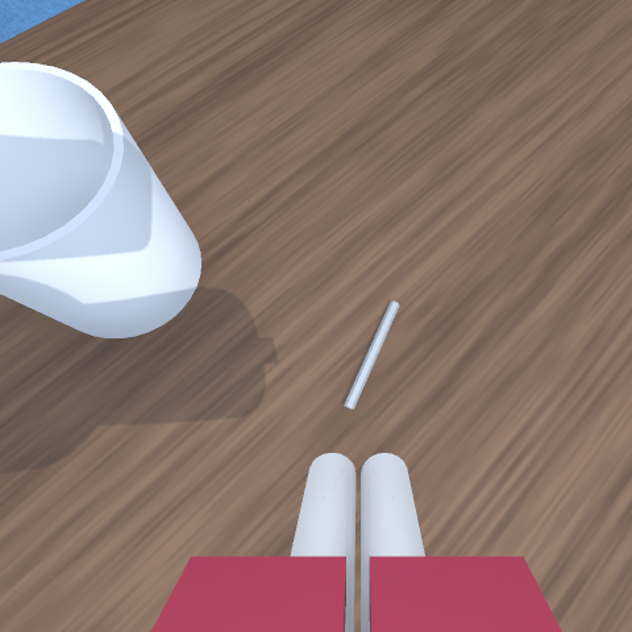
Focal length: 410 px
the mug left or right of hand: Left
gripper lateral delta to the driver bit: 0.6 centimeters to the right
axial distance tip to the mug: 10.7 centimeters
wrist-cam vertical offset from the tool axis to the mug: 8.1 centimeters up
